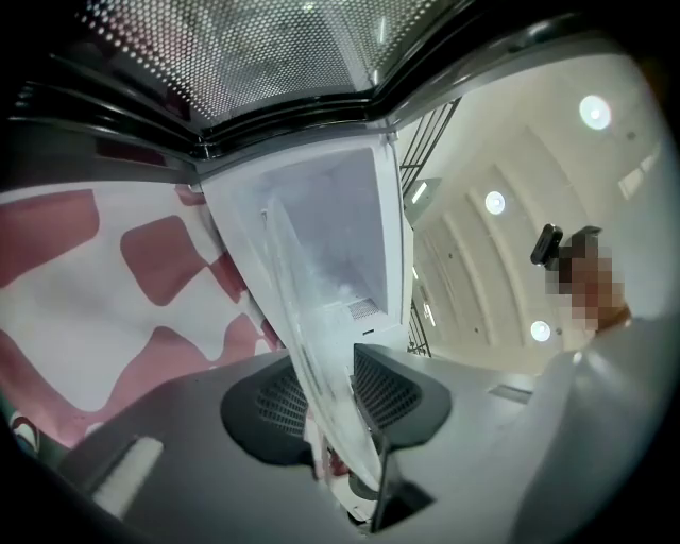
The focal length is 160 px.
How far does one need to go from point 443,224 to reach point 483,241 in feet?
4.979

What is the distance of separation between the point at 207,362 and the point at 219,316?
0.054 m

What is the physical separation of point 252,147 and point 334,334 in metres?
0.300

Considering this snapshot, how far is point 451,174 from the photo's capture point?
11.102ft

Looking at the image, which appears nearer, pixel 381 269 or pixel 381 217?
pixel 381 217

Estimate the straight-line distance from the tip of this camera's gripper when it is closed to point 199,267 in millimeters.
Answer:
165

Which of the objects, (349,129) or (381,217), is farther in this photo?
(381,217)

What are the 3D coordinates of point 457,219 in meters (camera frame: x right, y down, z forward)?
(3.732, -1.594, 4.223)

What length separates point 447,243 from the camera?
473.4 cm

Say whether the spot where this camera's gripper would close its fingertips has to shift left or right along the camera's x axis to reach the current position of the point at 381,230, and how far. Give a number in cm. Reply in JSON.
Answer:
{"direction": "right", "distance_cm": 5.3}

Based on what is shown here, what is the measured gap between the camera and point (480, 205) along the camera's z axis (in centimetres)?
338.7

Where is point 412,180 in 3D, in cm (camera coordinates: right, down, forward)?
(183.8, -221.4, 343.1)

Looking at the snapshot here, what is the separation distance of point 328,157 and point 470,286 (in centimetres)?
570.2

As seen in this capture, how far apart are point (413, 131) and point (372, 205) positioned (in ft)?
10.690

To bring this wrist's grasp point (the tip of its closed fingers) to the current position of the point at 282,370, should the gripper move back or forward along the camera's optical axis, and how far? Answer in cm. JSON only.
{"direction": "back", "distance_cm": 3.6}

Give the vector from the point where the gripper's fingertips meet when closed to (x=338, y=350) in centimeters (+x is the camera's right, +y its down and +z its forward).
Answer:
(-0.6, 10.9, 19.8)

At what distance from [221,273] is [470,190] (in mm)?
5719

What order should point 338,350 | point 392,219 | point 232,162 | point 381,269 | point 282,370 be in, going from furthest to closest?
point 338,350 → point 381,269 → point 392,219 → point 232,162 → point 282,370

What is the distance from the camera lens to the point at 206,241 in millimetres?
158

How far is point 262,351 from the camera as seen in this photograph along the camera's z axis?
21.7 cm

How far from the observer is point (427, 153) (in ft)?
8.649

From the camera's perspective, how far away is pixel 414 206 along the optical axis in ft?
15.346

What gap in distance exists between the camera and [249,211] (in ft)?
0.585

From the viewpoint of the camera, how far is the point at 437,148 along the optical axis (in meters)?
2.552

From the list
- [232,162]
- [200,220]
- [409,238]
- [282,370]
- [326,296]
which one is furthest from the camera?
[409,238]

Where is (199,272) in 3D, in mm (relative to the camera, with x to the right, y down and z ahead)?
(-143, 2, 136)

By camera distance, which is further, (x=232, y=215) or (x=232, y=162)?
(x=232, y=215)
